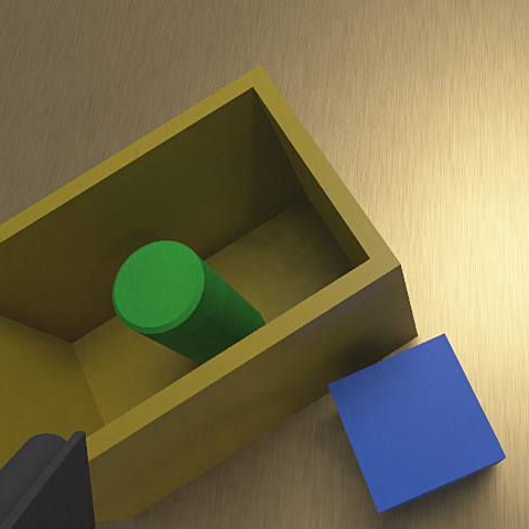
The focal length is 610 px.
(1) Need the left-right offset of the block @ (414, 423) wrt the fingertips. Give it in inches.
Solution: It's 1.0 inches to the right.
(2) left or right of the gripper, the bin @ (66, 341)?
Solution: It's left for the bin @ (66, 341).
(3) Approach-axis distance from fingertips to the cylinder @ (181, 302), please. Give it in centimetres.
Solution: Around 4.4 centimetres to go.
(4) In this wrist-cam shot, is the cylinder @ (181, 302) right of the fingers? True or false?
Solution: false
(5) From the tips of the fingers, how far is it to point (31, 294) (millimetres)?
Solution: About 126 millimetres from point (31, 294).
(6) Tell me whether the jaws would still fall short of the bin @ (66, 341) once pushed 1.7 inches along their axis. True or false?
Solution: true
